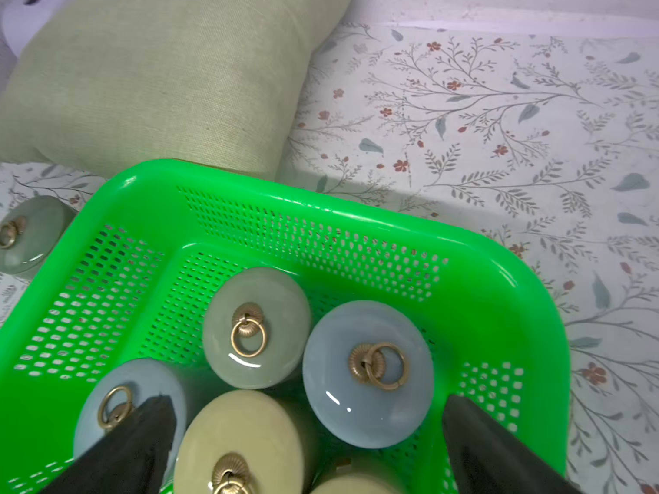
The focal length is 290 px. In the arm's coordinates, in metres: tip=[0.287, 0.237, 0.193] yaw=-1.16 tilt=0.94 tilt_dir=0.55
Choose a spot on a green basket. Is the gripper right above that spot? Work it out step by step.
Green basket: at (179, 224)
Spot straight below the gripper: (337, 410)
Error right in the image ≈ -0.174 m
Error up in the image ≈ 0.167 m
Image right, in the arm's axes = (cos(yaw), sin(yaw)) = (cos(-1.16), sin(-1.16)) = (0.399, -0.917)
Image up, in the arm's axes = (-sin(yaw), cos(yaw)) = (0.917, 0.399)
Move = error right * image right + error up * image up = -0.174 * (0.399, -0.917) + 0.167 * (0.917, 0.399) = (0.084, 0.226) m
New position = tip + move = (0.287, 0.237) + (0.084, 0.226) = (0.371, 0.463) m
Length of the move = sqrt(0.084^2 + 0.226^2) = 0.241 m
Lined up (within 0.02 m)? 0.241 >= 0.02, so no
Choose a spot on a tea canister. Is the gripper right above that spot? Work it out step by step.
Tea canister: at (368, 363)
Spot straight below the gripper: (337, 410)
Error right in the image ≈ 0.019 m
Error up in the image ≈ 0.022 m
Image right, in the arm's axes = (cos(yaw), sin(yaw)) = (cos(-1.16), sin(-1.16)) = (0.399, -0.917)
Image up, in the arm's axes = (-sin(yaw), cos(yaw)) = (0.917, 0.399)
Move = error right * image right + error up * image up = 0.019 * (0.399, -0.917) + 0.022 * (0.917, 0.399) = (0.028, -0.009) m
New position = tip + move = (0.287, 0.237) + (0.028, -0.009) = (0.315, 0.228) m
Length of the move = sqrt(0.028^2 + (-0.009)^2) = 0.029 m
Lined up (within 0.02 m)? 0.029 >= 0.02, so no
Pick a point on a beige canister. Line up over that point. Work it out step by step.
Beige canister: at (246, 459)
Spot straight below the gripper: (337, 410)
Error right in the image ≈ -0.054 m
Error up in the image ≈ -0.024 m
Image right, in the arm's axes = (cos(yaw), sin(yaw)) = (cos(-1.16), sin(-1.16)) = (0.399, -0.917)
Image up, in the arm's axes = (-sin(yaw), cos(yaw)) = (0.917, 0.399)
Move = error right * image right + error up * image up = -0.054 * (0.399, -0.917) + (-0.024) * (0.917, 0.399) = (-0.044, 0.040) m
New position = tip + move = (0.287, 0.237) + (-0.044, 0.040) = (0.243, 0.277) m
Length of the move = sqrt((-0.044)^2 + 0.040^2) = 0.059 m
Already lined up (within 0.02 m)? 0.059 >= 0.02, so no
